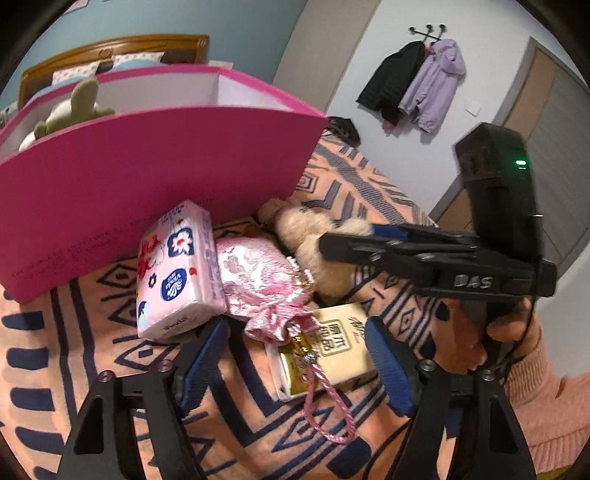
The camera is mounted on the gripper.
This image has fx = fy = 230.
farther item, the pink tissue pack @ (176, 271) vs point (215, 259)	point (215, 259)
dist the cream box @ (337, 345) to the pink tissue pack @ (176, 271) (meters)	0.100
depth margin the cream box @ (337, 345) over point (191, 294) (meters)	0.031
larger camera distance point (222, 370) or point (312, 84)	point (312, 84)
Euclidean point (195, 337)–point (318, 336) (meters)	0.073
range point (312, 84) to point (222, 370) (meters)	2.102
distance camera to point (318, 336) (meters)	0.128
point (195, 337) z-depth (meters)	0.122
